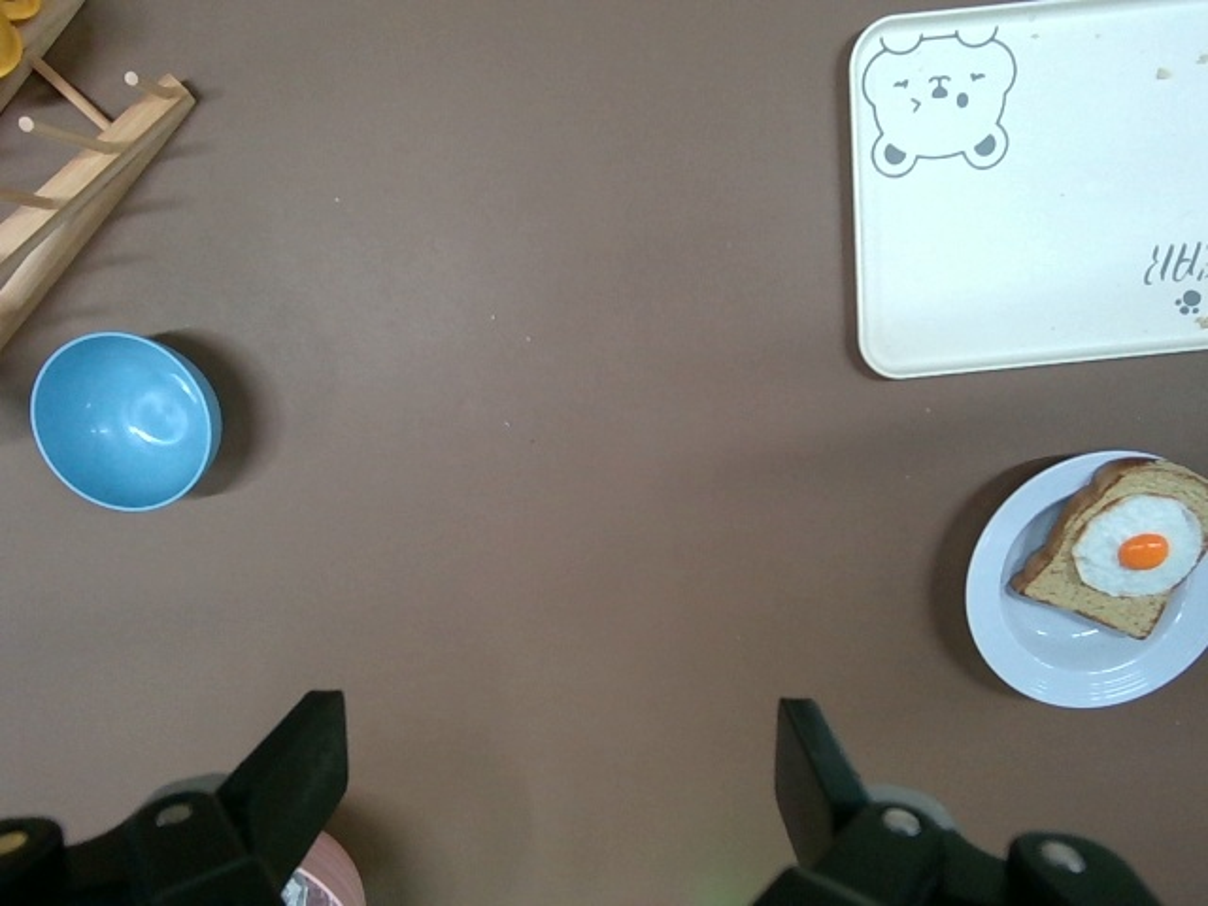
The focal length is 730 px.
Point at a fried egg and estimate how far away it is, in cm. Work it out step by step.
Position in the image: (1139, 548)
Opposite edges: (1138, 495), (1138, 595)
Size in pixels = 595 - 495 = 100 px
Actual size ≈ 7.9 cm
Depth = focal length × actual size / size in pixels = 730 × 7.9 / 100 = 57.7 cm
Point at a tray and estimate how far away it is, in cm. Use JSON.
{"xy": [1029, 136], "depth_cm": 55.3}
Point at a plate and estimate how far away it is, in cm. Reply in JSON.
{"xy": [1054, 655], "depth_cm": 61.2}
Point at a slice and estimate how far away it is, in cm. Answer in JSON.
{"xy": [1050, 580], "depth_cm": 58.6}
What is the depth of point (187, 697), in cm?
63.9
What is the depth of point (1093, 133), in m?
0.553
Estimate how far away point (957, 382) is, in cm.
59.1
